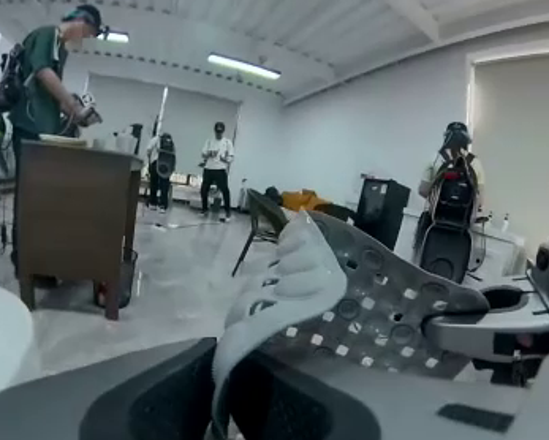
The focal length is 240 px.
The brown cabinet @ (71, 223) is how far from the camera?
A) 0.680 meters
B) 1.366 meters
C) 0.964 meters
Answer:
A)
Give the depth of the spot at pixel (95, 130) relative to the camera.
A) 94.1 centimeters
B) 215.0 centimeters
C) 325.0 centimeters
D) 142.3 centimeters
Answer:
C)
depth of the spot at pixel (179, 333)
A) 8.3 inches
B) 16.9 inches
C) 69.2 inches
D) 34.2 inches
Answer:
D)
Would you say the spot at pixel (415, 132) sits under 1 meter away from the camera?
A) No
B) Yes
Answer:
A)
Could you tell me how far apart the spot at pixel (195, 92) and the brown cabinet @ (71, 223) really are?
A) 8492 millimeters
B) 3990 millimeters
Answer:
B)
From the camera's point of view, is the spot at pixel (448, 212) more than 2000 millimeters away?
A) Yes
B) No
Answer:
B)
